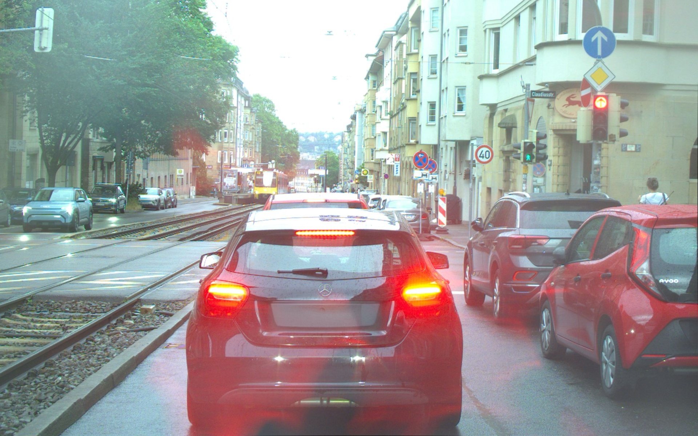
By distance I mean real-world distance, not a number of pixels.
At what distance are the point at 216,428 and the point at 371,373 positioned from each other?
102 centimetres

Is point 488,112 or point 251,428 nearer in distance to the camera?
point 251,428

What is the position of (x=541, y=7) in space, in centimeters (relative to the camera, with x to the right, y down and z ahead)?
(649, -681, 4141)

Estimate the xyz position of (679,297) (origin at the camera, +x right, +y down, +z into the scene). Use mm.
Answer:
(2370, 593, 8882)

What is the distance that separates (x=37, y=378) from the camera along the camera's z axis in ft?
34.4

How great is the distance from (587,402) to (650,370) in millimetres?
526

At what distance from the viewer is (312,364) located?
753 centimetres

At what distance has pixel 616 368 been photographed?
31.2ft

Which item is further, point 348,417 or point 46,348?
point 46,348

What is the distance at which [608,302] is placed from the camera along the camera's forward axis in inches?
378

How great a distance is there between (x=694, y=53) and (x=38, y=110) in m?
33.3

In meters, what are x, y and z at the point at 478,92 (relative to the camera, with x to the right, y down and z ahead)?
(6.04, -5.47, 56.77)

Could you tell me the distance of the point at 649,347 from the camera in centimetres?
894

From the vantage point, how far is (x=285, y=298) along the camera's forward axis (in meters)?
7.61

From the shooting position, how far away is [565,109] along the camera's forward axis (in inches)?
1402

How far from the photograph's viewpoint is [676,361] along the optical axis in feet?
28.8

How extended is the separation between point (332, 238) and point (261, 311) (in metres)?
0.64

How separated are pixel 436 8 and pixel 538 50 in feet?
105

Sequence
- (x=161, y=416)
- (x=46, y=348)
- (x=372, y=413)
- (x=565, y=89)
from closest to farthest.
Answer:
(x=372, y=413)
(x=161, y=416)
(x=46, y=348)
(x=565, y=89)

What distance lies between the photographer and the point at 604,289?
983cm

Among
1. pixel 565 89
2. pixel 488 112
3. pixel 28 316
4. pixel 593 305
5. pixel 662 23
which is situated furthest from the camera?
pixel 488 112

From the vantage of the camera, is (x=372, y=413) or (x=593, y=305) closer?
(x=372, y=413)

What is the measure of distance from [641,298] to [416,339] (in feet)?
7.51
